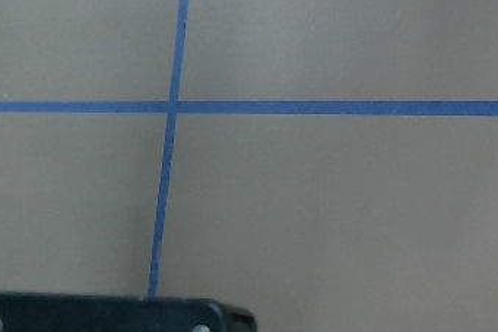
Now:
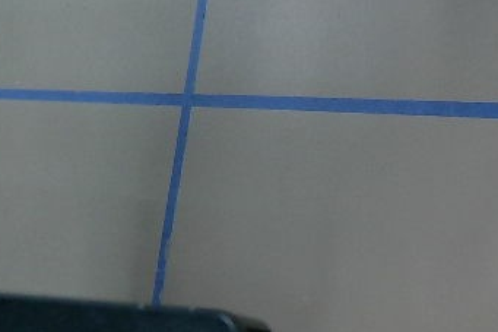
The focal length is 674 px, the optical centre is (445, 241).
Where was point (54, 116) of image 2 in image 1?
[44, 126]
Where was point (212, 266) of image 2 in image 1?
[203, 266]
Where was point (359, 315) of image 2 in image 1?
[345, 306]
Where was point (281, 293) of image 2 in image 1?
[270, 288]
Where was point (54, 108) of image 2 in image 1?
[44, 119]
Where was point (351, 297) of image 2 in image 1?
[336, 290]
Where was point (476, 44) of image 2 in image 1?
[445, 45]
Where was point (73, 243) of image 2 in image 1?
[68, 249]
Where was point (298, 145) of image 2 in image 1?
[281, 147]
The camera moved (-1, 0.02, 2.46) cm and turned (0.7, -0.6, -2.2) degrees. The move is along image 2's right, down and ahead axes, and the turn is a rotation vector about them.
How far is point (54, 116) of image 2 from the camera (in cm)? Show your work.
In image 1: (44, 126)
Lens distortion: small
With the camera's turn undone = (44, 126) rotated by (-0.7, 0.6, 2.2) degrees = (59, 120)
Disparity in x = 59 - 54 = 5 px, too small to triangulate
Estimated depth ≈ 59.7 cm
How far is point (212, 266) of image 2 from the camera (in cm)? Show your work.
In image 1: (203, 266)
Lens distortion: small
With the camera's turn undone = (203, 266) rotated by (-0.7, 0.6, 2.2) degrees = (210, 265)
Disparity in x = 210 - 212 = -2 px, too small to triangulate
Estimated depth ≈ 50.7 cm
